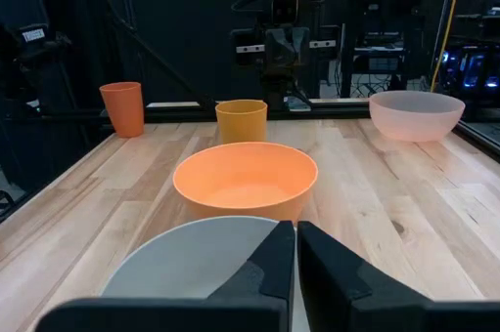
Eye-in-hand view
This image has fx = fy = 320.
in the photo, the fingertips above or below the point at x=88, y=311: Above.
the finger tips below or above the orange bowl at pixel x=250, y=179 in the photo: Below.
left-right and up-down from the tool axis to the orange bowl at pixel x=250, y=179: 3.2 cm to the left; 10.4 cm down.
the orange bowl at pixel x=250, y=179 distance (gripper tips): 34.6 cm.
